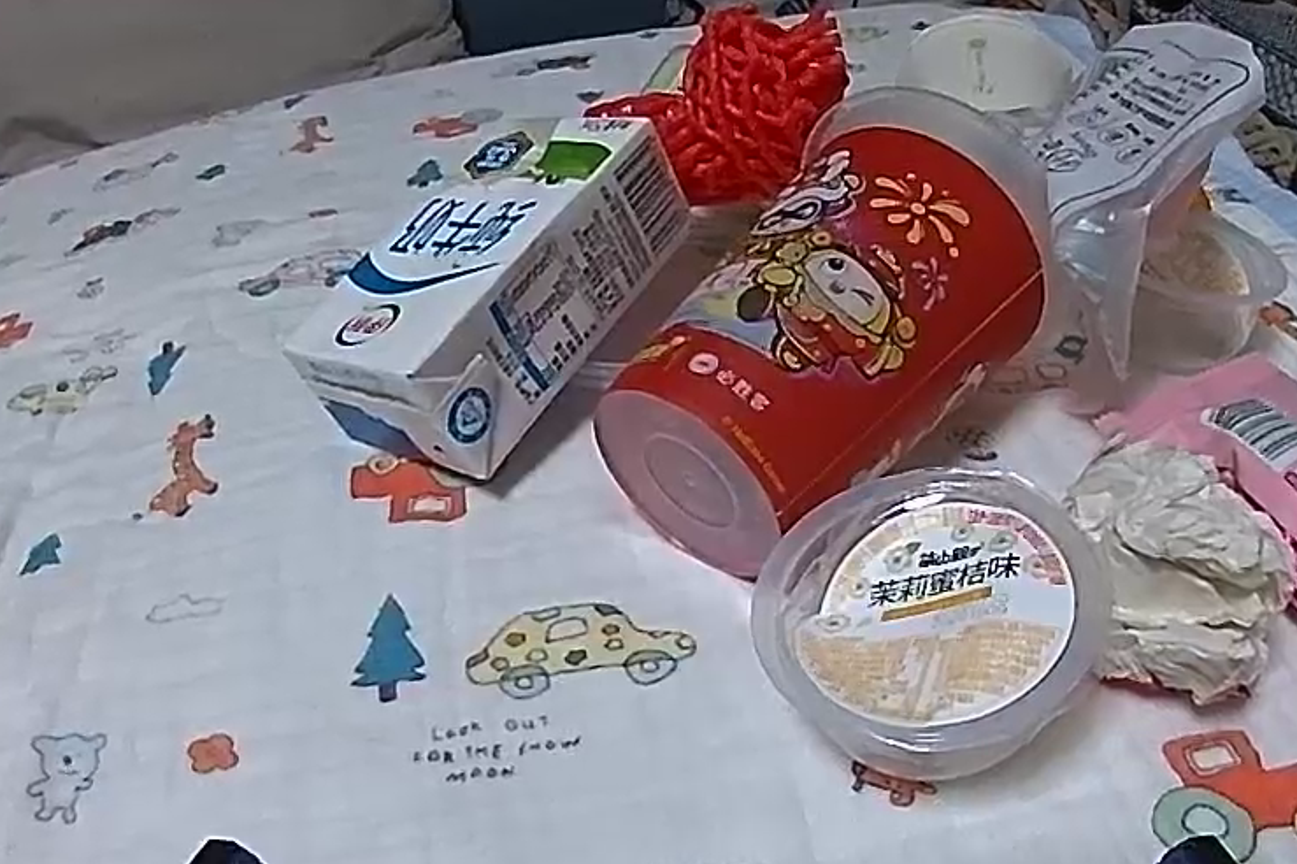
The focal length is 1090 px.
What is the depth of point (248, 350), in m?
0.358
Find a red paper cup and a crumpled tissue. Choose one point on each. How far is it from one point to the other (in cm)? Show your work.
Red paper cup: pixel (829, 336), depth: about 23.3 cm
Crumpled tissue: pixel (1180, 568), depth: about 19.9 cm
Difference in the image plane: about 8.3 cm
Depth difference = 23.3 - 19.9 = 3.4 cm
Total distance = sqrt(difference in the image plane^2 + depth difference^2) = sqrt(8.3^2 + 3.4^2) = 9.0 cm
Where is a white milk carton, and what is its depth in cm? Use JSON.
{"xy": [495, 301], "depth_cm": 26.6}
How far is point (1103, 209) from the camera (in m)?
0.233
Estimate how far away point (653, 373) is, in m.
0.231
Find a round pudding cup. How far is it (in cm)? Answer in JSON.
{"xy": [934, 620], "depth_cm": 20.7}
